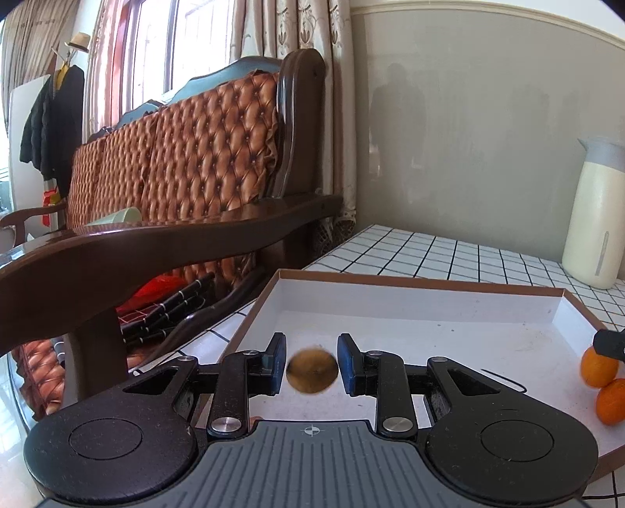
Q1. Compute the depth of pixel (107, 178) in camera coordinates. Round it. Reply in plain English.
A1. The camera's distance to pixel (107, 178) comes out to 36 in.

Q2. I need to know if pixel (483, 246) is closer than 12 in to the camera. Yes or no?
A2. No

Q3. Find out if the blurred brown round fruit seen at (312, 371) is farther than 7 in from the camera
Yes or no?
A3. No

Q4. Judging from the image, how far is the wooden sofa seen at (203, 156) from the blurred brown round fruit seen at (312, 371)? Round it. Reply in plain English.
A4. Measured in 3D, the distance from the wooden sofa seen at (203, 156) to the blurred brown round fruit seen at (312, 371) is 24 in.

Q5. If I drew a straight line from pixel (445, 335) to pixel (483, 246), how long would it be? Round it. Reply in plain English.
A5. In the real scene, pixel (445, 335) and pixel (483, 246) are separated by 14 in, point to point.

Q6. Which is nearest the camera out of the wooden sofa seen at (203, 156) and pixel (208, 372)? Reply in plain English.
A6. Weighing the wooden sofa seen at (203, 156) against pixel (208, 372) for camera distance, the nearer is pixel (208, 372).

Q7. What depth would a depth sensor at the camera report for pixel (475, 183)? Round it. Reply in plain English.
A7. The depth at pixel (475, 183) is 21 in.

